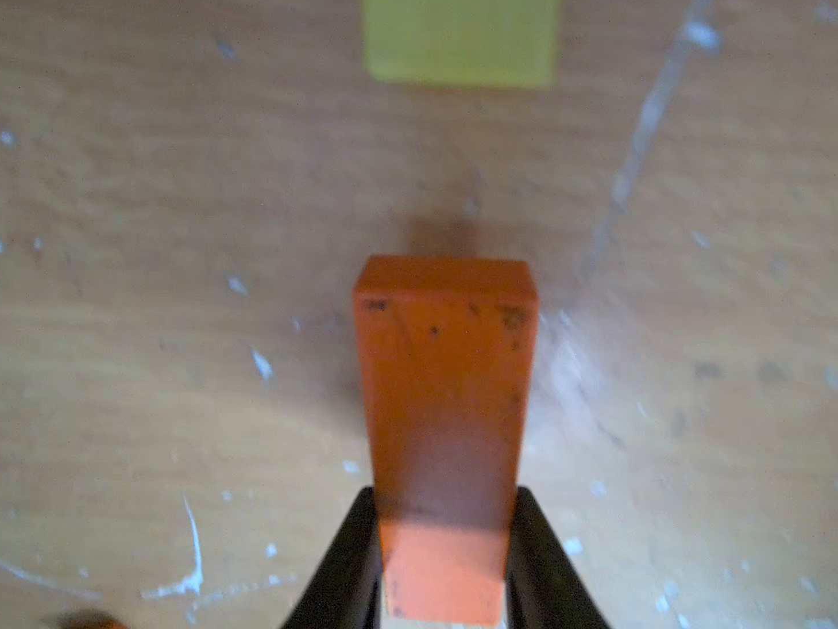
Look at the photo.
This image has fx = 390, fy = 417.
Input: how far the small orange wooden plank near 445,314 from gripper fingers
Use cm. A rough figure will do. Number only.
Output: 6
